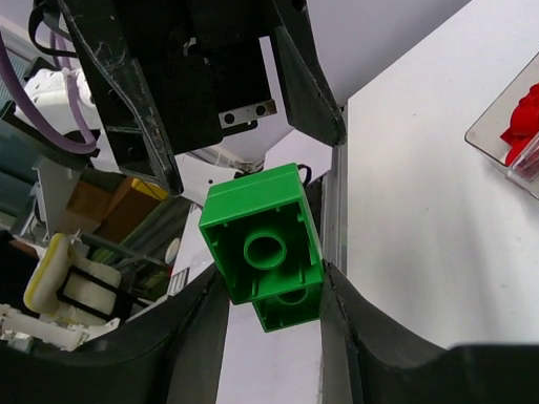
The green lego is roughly 3.2 cm across.
